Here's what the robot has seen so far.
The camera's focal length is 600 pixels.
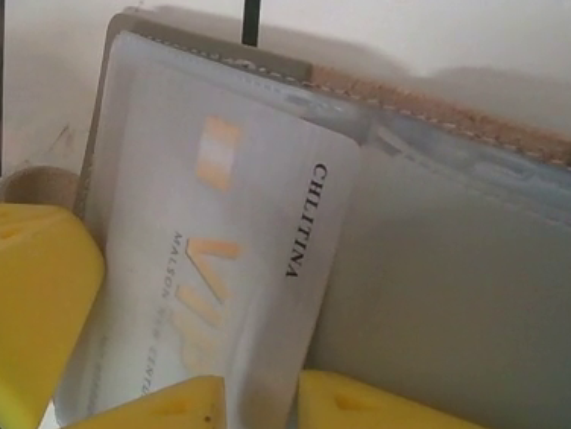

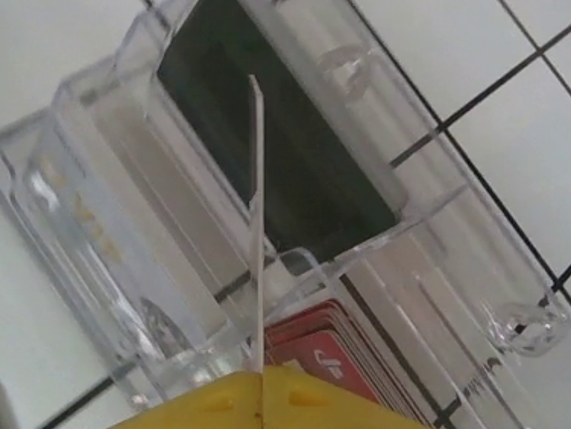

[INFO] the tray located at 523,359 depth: 29.3 centimetres
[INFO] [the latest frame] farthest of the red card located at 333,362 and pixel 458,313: pixel 458,313
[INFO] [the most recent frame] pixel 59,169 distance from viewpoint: 19.1 centimetres
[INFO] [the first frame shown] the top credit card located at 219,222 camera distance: 10.2 centimetres
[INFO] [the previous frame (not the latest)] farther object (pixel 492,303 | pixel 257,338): pixel 257,338
